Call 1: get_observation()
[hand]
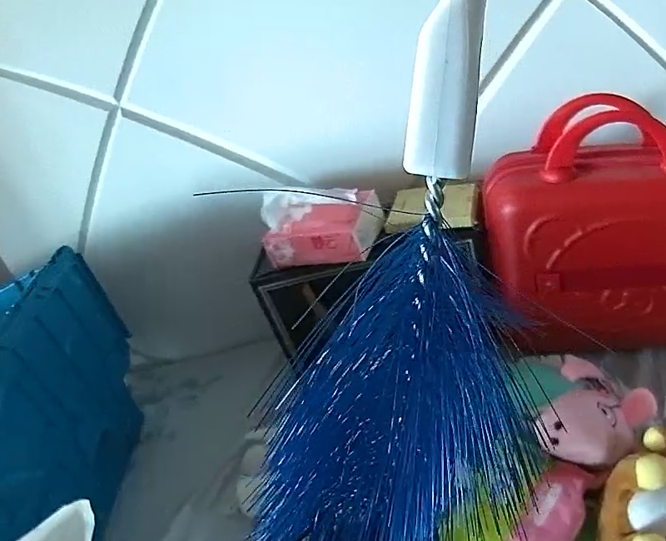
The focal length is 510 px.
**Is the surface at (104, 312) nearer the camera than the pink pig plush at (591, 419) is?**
No

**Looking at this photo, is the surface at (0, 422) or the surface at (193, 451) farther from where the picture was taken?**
The surface at (193, 451)

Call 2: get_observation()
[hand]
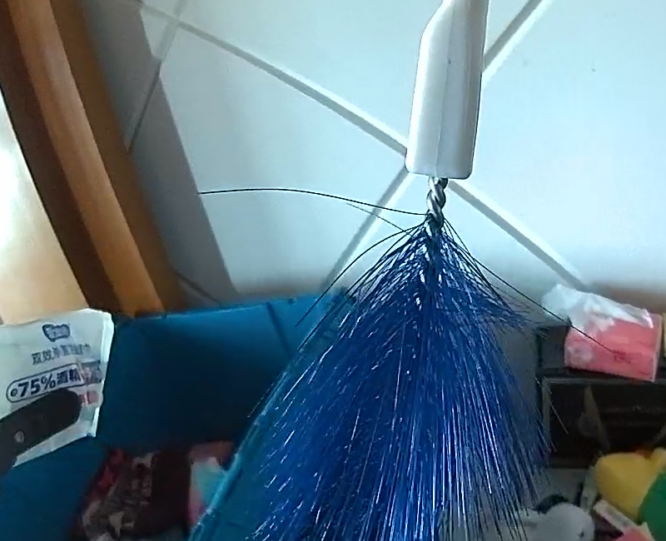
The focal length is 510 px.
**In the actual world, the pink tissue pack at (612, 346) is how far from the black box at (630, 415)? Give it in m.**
Around 0.118 meters

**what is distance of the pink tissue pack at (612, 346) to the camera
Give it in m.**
Around 0.534 meters

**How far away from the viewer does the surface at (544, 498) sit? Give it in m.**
Around 0.561 meters

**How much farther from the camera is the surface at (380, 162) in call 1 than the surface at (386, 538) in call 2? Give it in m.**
0.598 meters

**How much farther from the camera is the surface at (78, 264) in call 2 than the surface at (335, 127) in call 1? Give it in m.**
0.128 meters

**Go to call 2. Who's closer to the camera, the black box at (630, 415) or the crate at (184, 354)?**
The black box

